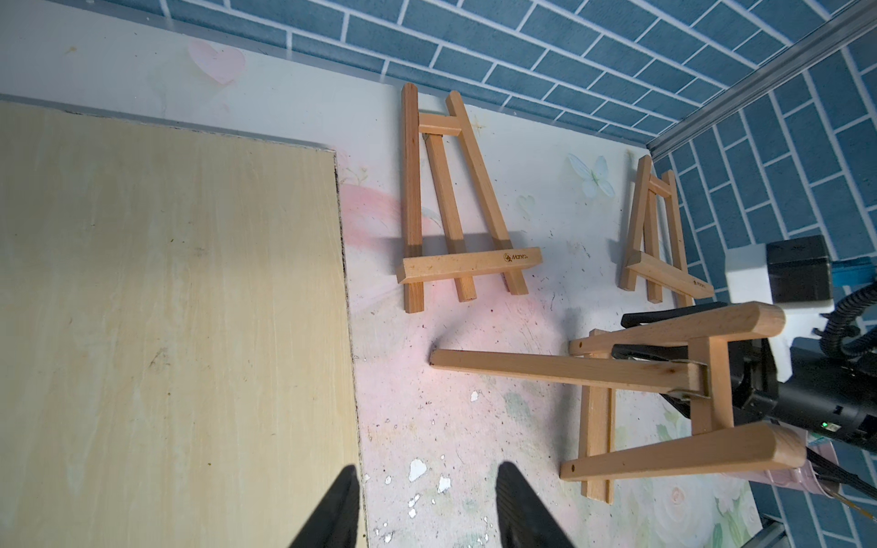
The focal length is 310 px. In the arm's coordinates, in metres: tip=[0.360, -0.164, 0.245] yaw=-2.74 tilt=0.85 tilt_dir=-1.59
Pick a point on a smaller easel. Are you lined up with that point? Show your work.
Smaller easel: pixel (461, 265)
Spot straight below the gripper: (330, 417)
Gap right in the picture ≈ 0.127 m
Gap up in the picture ≈ 0.148 m
Picture right, in the arm's axes = (cos(yaw), sin(yaw)) = (cos(-2.74), sin(-2.74)) = (-0.920, -0.391)
Picture up, in the arm's axes = (-sin(yaw), cos(yaw)) = (0.391, -0.920)
Move = gap right × picture right + gap up × picture up = 0.127 × (-0.920, -0.391) + 0.148 × (0.391, -0.920) = (-0.059, -0.186) m
Target = tip + move = (0.360, -0.164) + (-0.059, -0.186) = (0.301, -0.350) m
Distance to move = √((-0.059)² + (-0.186)²) = 0.195 m
Lined up (within 0.02 m)? 0.195 ≥ 0.02, so no
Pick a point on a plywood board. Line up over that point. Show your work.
Plywood board: pixel (178, 409)
Spot straight below the gripper: (330, 417)
Gap right in the picture ≈ -0.118 m
Gap up in the picture ≈ 0.010 m
Picture right, in the arm's axes = (cos(yaw), sin(yaw)) = (cos(-2.74), sin(-2.74)) = (-0.920, -0.391)
Picture up, in the arm's axes = (-sin(yaw), cos(yaw)) = (0.391, -0.920)
Move = gap right × picture right + gap up × picture up = -0.118 × (-0.920, -0.391) + 0.010 × (0.391, -0.920) = (0.112, 0.037) m
Target = tip + move = (0.360, -0.164) + (0.112, 0.037) = (0.472, -0.127) m
Distance to move = √(0.112² + 0.037²) = 0.118 m
Lined up before the move (within 0.02 m)? 0.118 ≥ 0.02, so no
